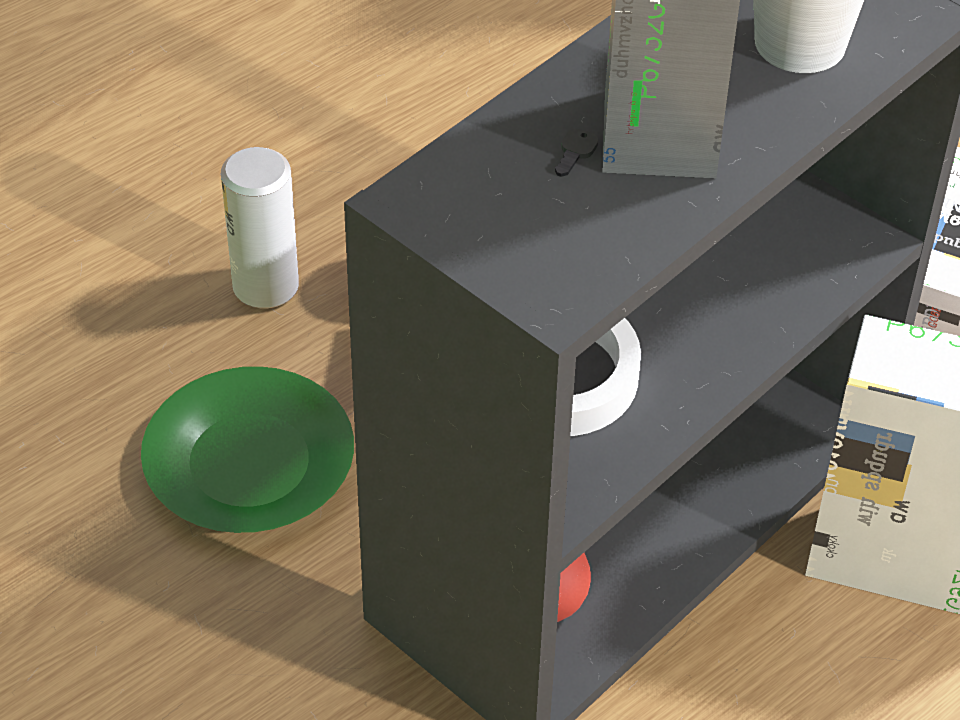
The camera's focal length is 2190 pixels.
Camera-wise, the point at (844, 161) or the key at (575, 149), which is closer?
key at (575, 149)
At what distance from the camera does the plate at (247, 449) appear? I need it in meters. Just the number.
1.65
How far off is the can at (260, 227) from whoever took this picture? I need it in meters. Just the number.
1.67
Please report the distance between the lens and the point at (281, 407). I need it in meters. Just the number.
1.67
